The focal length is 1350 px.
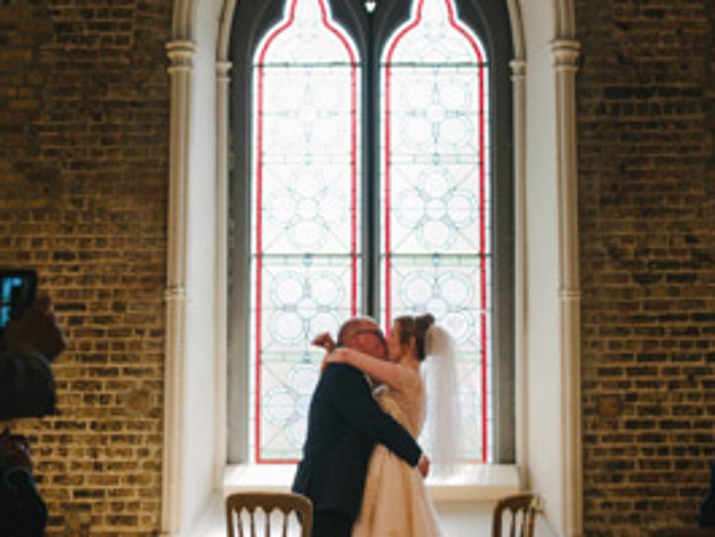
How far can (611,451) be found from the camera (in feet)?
24.8

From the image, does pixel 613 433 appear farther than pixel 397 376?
Yes

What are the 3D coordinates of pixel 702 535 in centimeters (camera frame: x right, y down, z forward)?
(95, 74, 374)

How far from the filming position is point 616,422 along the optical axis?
757 cm

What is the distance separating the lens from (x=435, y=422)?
25.0 feet

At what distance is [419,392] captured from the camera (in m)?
6.27

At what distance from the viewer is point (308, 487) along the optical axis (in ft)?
19.6

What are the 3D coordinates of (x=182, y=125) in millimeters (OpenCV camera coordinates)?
(-1017, -831, 7814)

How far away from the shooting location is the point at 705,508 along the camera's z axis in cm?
410

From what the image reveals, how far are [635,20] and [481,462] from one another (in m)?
2.80

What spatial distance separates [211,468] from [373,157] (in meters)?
2.15

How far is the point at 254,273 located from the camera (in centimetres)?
842

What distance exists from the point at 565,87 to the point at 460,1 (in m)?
1.22

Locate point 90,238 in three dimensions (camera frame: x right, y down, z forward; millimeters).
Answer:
(-1529, -171, 7738)

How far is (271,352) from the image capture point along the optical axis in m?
8.35

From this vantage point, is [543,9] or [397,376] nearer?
[397,376]

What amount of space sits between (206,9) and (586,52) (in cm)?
231

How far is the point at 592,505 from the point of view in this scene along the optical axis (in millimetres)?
7519

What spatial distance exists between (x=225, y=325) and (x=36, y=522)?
5.41 m

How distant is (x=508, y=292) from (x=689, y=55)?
5.91 feet
